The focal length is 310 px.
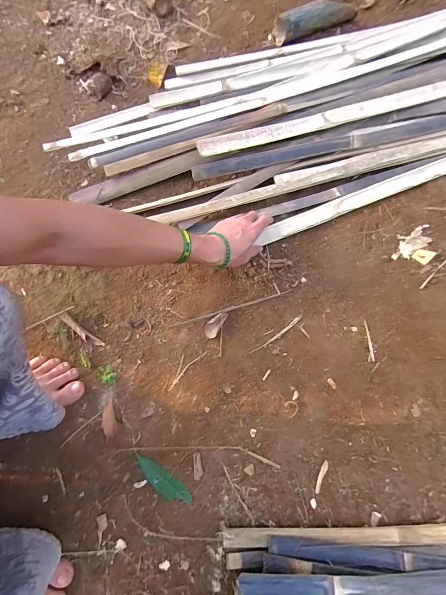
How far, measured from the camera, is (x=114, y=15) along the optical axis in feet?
2.84

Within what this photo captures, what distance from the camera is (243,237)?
1.739 ft

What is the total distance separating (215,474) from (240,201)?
493 mm

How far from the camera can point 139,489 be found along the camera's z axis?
51.9 cm

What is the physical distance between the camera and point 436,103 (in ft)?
2.19

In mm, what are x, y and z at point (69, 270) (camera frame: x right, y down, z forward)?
(-300, -53, 617)

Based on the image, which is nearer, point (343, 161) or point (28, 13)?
point (343, 161)

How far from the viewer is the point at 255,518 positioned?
49.5cm

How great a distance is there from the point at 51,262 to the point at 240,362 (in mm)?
342

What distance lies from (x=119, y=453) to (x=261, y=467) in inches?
9.41

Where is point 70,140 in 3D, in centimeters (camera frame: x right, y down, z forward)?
(-32.9, -34.0, 68.1)

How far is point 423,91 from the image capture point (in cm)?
67.6

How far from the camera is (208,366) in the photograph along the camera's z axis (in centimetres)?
56.4

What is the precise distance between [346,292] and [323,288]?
0.04m

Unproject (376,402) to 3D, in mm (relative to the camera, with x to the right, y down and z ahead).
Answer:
(256, 174, 526)

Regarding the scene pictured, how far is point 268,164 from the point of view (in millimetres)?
639

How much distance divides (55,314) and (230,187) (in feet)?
1.38

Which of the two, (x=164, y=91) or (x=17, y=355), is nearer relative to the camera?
(x=17, y=355)

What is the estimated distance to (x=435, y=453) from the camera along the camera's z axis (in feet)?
1.60

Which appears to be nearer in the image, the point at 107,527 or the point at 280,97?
the point at 107,527

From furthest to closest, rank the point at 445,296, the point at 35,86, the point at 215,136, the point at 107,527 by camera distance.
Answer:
1. the point at 35,86
2. the point at 215,136
3. the point at 445,296
4. the point at 107,527

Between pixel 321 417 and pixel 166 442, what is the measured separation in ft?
0.88

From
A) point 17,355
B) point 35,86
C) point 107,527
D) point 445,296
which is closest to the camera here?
point 17,355
